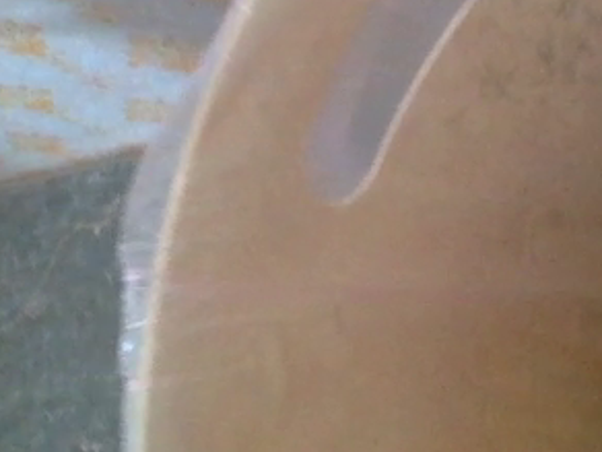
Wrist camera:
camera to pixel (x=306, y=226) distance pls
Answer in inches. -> 6.7 inches
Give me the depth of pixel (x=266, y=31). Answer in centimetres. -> 15.0 centimetres
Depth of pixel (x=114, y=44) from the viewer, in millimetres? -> 476 millimetres
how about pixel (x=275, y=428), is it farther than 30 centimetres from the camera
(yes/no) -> no
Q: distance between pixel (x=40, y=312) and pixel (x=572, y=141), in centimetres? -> 51.7 centimetres
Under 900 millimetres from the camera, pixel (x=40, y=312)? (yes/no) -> yes
